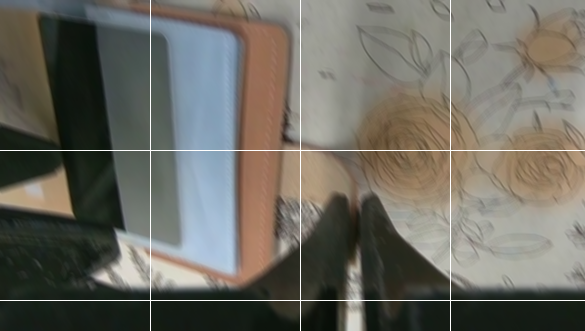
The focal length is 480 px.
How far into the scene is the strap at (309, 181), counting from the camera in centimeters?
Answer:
About 17.9 cm.
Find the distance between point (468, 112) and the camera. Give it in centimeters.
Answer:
About 14.7 cm.
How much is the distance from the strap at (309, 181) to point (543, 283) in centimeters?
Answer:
About 9.1 cm.
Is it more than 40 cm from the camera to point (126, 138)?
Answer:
No.
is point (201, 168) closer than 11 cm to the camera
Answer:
No.
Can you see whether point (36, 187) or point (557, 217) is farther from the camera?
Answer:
Point (36, 187).
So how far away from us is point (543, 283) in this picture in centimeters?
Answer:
About 16.0 cm.
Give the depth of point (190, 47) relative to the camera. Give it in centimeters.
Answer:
About 16.2 cm.
